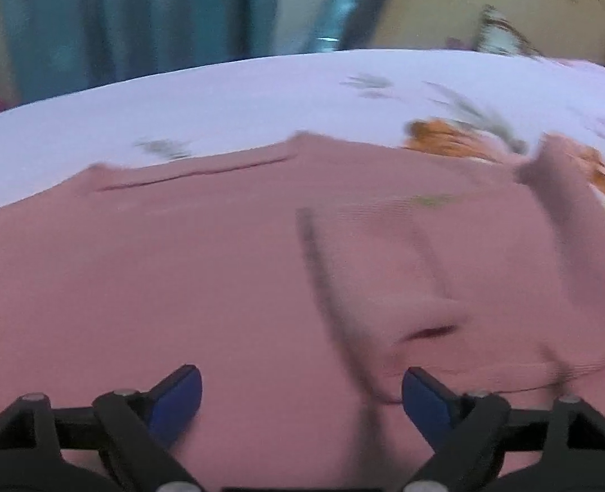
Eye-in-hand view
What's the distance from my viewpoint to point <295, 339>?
20.5 centimeters

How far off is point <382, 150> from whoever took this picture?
33.8 centimeters

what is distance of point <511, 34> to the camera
124.5 centimeters

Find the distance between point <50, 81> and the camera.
104.3 centimeters

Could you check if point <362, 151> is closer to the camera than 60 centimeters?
yes

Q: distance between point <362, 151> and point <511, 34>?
134.7 centimeters

